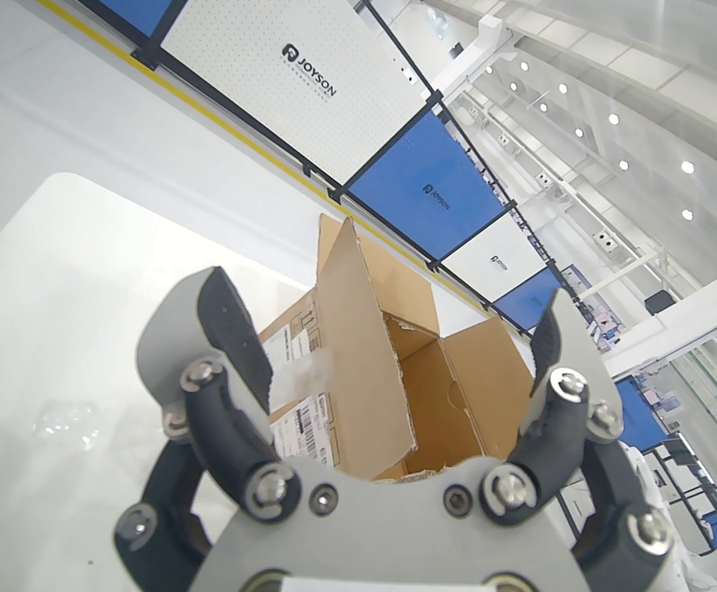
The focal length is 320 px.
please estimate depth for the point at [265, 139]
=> 2.446 m
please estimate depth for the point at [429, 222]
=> 3.188 m
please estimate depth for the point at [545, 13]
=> 5.916 m
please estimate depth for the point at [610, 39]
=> 5.082 m
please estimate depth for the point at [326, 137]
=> 2.377 m
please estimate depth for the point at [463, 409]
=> 0.539 m
